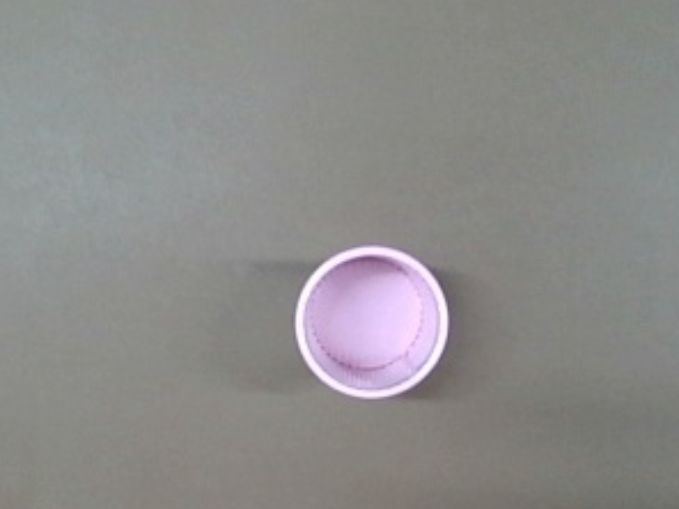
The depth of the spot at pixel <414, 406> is 62.5 centimeters.
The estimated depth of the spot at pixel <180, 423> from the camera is 62.3 centimeters.
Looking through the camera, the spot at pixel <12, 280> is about 62.4 centimeters away.
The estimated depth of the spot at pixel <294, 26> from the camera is 62.8 centimeters.
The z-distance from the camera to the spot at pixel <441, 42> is 62.8 centimeters.
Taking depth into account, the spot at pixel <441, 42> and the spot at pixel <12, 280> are 34.1 centimeters apart.
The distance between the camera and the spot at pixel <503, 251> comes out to 62.7 centimeters.
